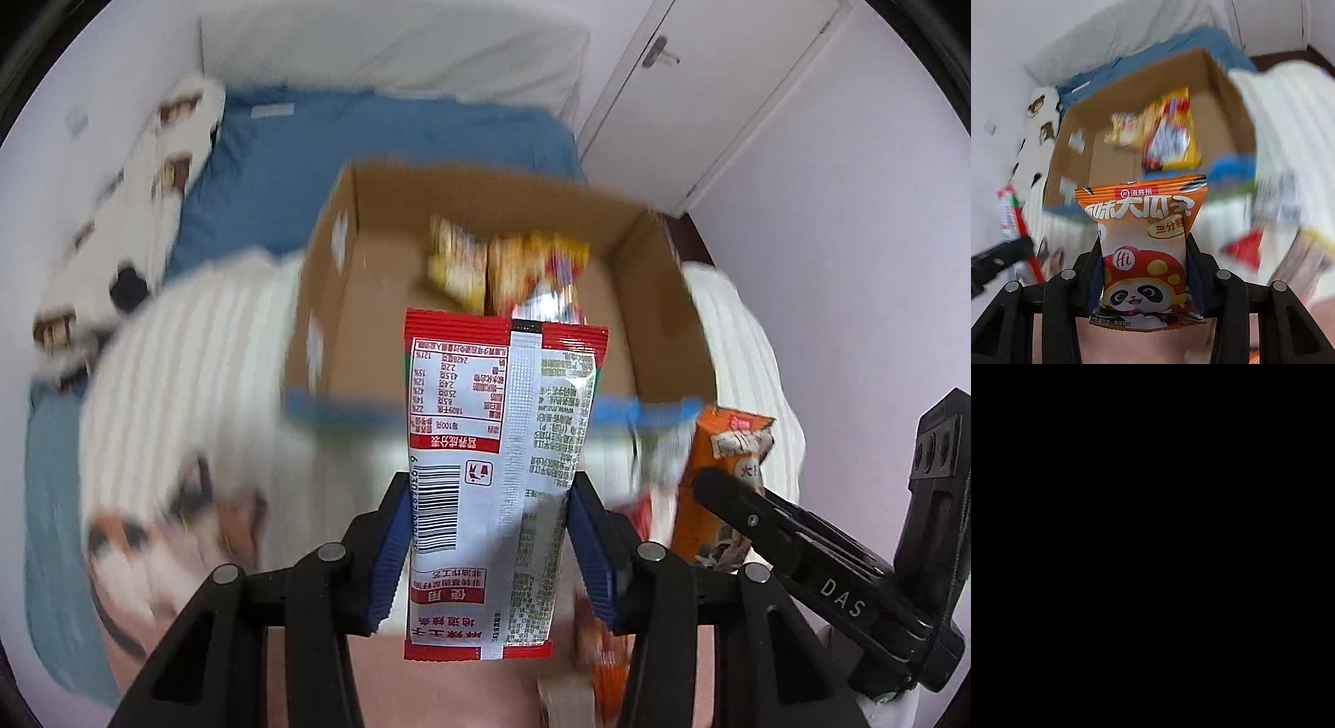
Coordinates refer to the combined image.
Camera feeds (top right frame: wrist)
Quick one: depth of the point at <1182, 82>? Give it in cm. 35.7cm
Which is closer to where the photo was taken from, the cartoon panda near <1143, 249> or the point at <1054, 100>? the cartoon panda near <1143, 249>
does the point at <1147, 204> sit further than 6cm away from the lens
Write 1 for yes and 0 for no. 1
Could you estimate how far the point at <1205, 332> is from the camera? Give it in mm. 222mm
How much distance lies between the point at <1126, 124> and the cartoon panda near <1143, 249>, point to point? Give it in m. 0.343m
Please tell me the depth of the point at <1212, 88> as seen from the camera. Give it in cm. 36.4cm
